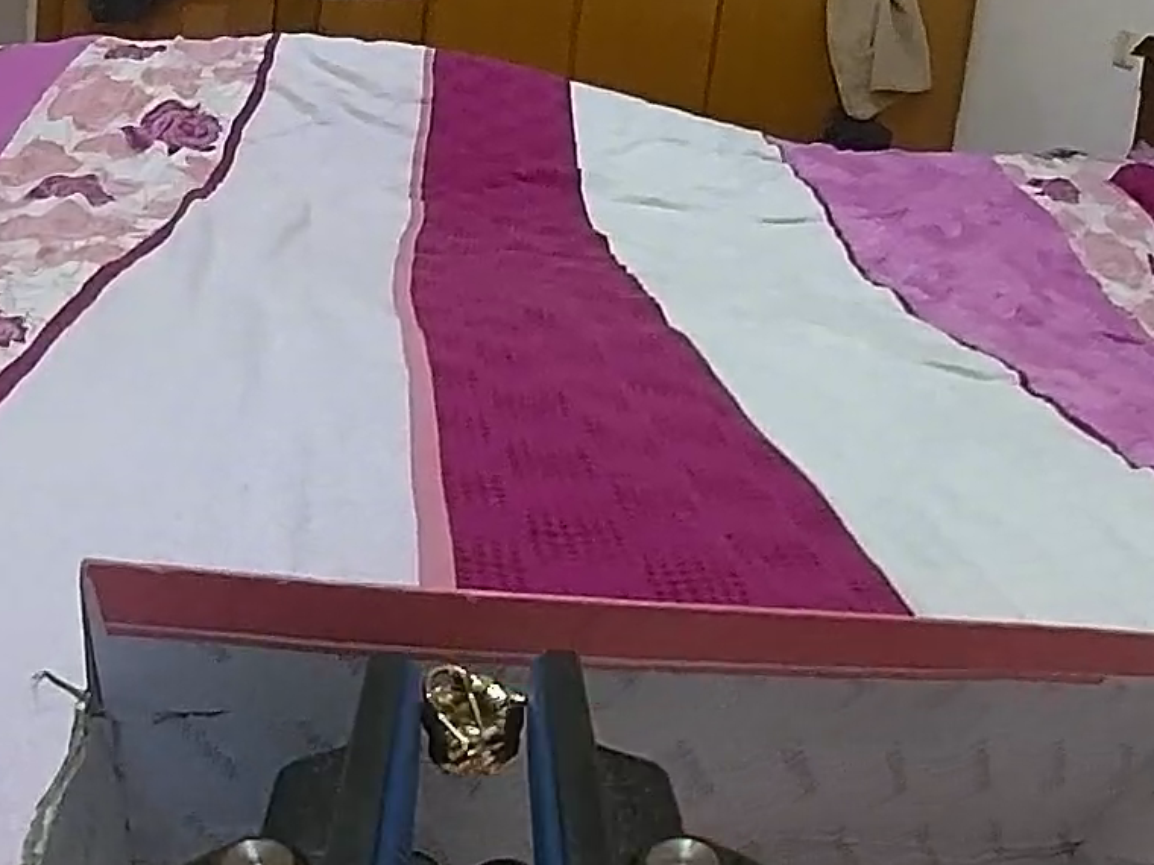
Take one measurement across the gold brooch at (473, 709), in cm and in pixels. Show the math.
Real size: about 1.5 cm
Edges: (470, 776), (475, 671)
Apparent size = sqrt((475 - 470)^2 + (776 - 671)^2) = 105 px
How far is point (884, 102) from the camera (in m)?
2.281
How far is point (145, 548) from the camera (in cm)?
29.9
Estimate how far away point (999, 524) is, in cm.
38.7
